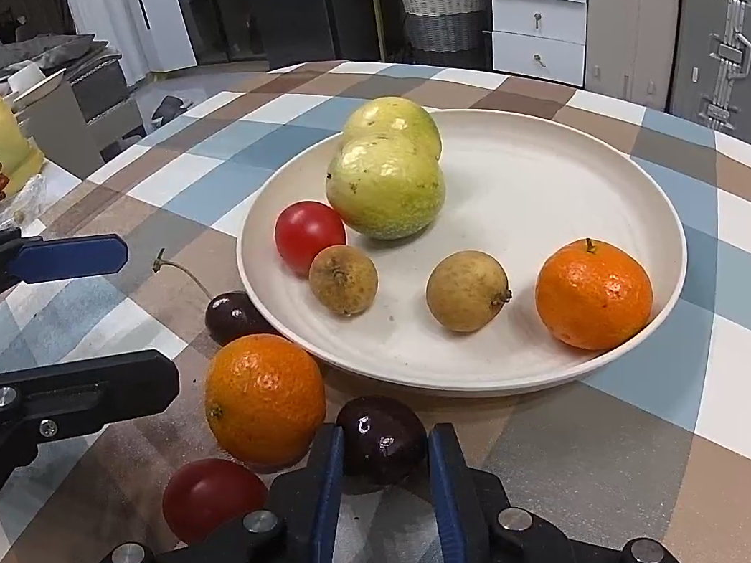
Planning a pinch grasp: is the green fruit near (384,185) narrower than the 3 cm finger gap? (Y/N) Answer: N.
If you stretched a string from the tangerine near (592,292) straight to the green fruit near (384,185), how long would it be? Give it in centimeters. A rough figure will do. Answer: Approx. 11 cm.
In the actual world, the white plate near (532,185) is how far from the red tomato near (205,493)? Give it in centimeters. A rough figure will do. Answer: Approx. 25 cm.
